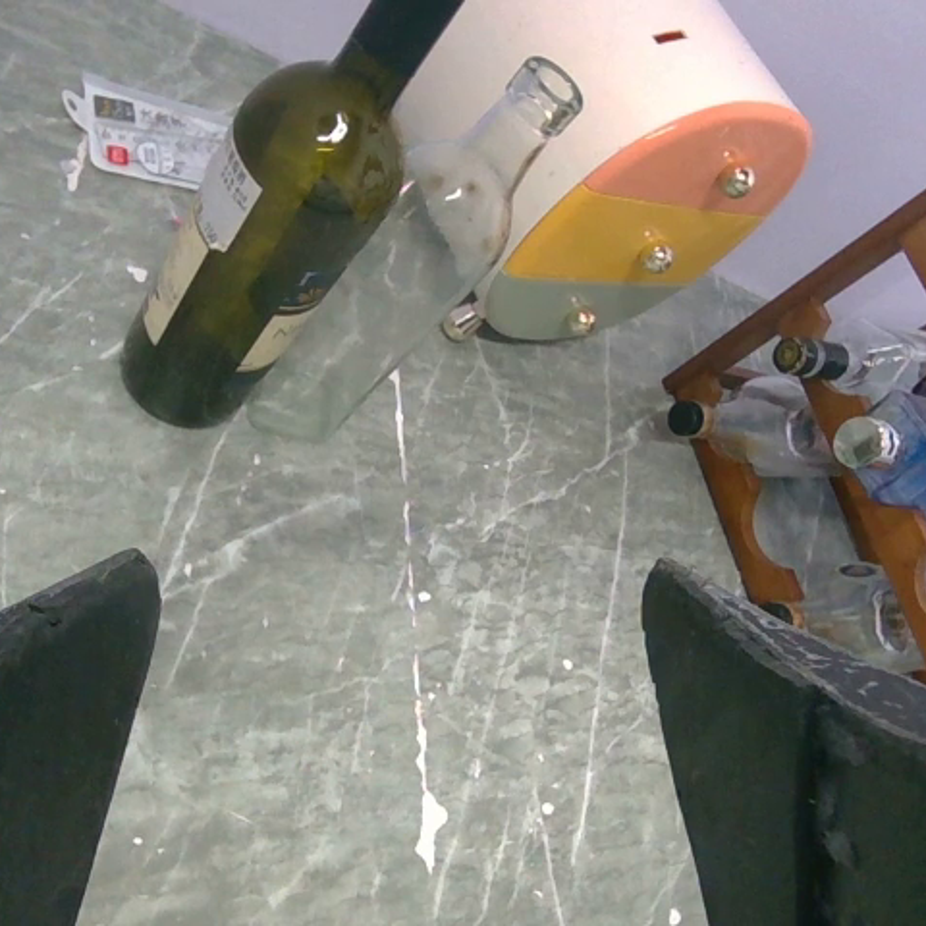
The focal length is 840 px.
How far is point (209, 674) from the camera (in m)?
0.41
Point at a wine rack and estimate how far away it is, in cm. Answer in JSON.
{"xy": [925, 232], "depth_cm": 58.9}
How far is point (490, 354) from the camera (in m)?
0.65
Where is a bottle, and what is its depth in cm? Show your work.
Location: (299, 184)
Edges: (214, 158), (366, 239)
Apparent size = √((366 - 214)² + (239 - 158)²) = 172 px
Real size ≈ 7.0 cm
Distance from the camera = focal length × real size / apparent size = 840 × 7.0 / 172 = 34.2 cm
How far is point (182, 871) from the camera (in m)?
0.36
